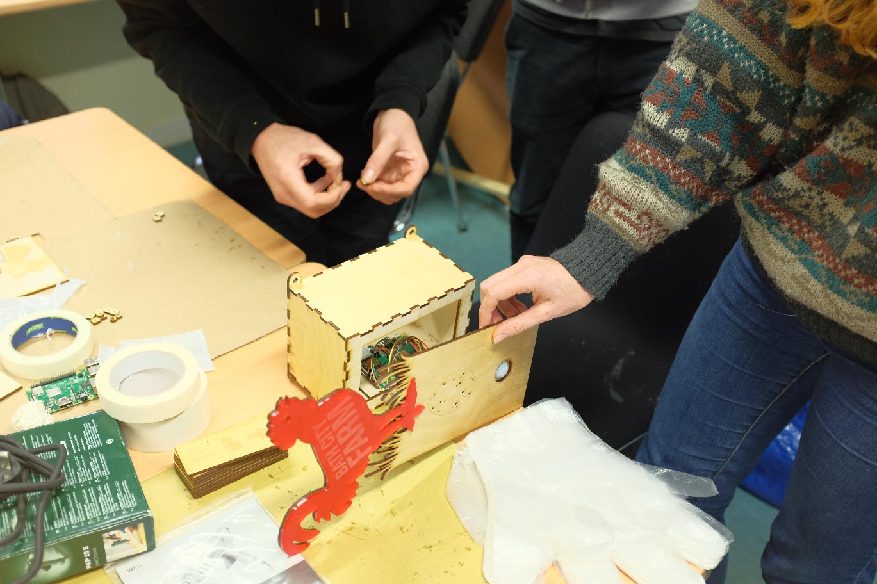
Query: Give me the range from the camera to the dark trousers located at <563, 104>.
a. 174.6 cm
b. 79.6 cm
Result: a
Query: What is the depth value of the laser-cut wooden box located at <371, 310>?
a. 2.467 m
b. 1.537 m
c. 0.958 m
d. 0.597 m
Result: c
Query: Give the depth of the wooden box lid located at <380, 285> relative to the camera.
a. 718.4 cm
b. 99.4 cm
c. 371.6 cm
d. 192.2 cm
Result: b
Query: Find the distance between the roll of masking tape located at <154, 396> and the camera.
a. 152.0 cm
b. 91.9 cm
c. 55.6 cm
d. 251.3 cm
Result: b
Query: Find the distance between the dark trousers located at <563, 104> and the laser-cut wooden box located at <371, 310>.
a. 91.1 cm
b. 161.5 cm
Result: a
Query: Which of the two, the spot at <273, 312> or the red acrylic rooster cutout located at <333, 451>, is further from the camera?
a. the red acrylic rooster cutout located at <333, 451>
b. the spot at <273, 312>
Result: b
